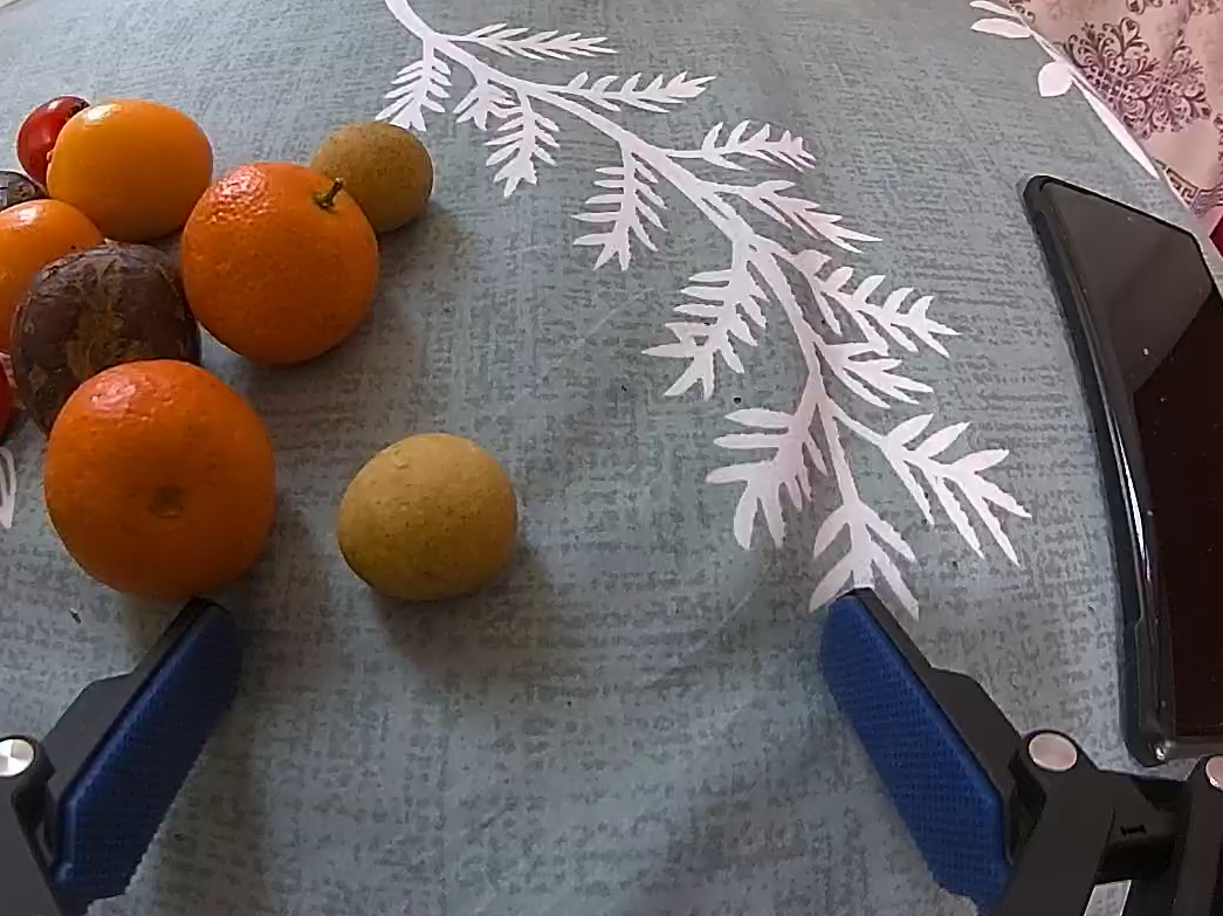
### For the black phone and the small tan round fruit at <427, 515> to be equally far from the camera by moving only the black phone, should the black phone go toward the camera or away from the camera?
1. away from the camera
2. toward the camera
2

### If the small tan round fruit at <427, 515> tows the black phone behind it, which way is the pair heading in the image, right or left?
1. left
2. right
1

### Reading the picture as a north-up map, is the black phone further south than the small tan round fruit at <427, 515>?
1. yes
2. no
2

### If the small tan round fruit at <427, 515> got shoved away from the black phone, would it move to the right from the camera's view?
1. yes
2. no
2

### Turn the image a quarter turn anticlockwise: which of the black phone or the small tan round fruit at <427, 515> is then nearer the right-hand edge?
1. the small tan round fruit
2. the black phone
1

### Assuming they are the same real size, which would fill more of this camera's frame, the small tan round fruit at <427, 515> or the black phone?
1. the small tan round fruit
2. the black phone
1

